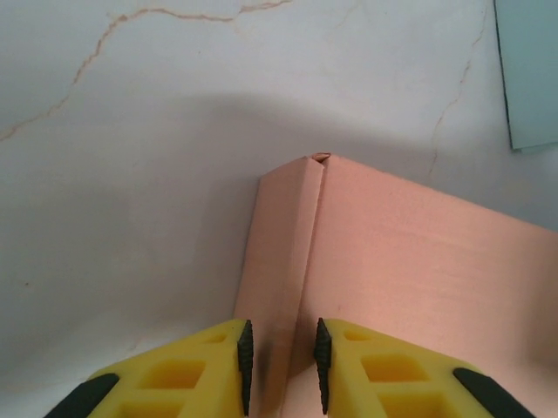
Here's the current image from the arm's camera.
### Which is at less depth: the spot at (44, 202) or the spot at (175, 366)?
spot at (175, 366)

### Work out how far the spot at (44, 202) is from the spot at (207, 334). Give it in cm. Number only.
6.1

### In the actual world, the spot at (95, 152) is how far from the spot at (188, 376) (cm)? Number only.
7.2

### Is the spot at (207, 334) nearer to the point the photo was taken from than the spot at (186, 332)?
Yes.

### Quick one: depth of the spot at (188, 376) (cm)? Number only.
7.1

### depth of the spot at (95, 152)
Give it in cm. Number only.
10.4

